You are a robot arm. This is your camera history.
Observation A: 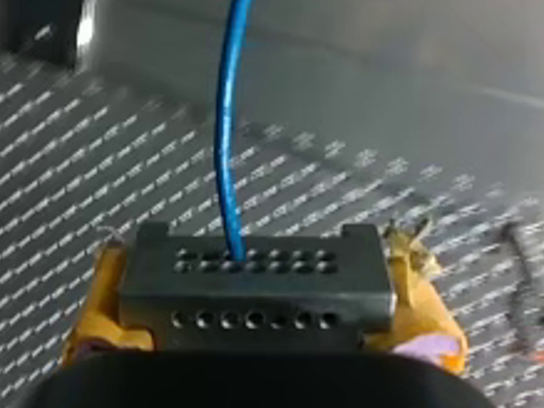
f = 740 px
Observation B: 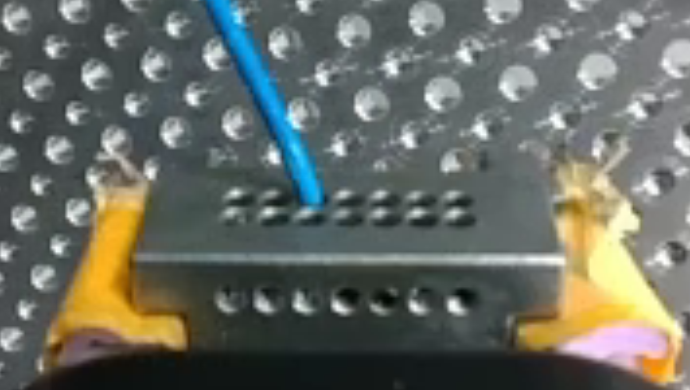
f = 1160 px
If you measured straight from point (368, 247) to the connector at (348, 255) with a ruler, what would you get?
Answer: 0.1 in
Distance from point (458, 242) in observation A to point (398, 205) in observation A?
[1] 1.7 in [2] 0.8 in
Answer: 1
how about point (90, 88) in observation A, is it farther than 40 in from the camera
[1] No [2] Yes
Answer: 1
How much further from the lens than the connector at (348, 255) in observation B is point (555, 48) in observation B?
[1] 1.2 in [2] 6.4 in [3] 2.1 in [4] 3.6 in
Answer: 2
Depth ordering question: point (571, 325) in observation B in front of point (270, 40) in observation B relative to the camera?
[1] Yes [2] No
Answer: 1
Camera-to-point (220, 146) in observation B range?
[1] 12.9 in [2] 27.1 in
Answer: 1
